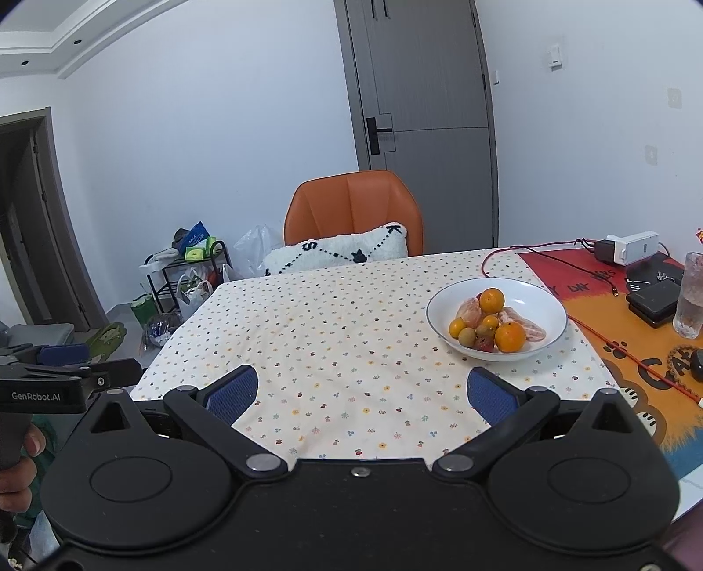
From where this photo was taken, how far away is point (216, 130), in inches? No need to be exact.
72 in.

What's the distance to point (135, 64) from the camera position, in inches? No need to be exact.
61 in.

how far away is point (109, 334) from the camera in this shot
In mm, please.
2151 mm.

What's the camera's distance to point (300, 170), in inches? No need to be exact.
78 in.

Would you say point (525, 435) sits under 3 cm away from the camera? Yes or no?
No.

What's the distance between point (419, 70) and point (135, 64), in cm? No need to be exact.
206 cm.

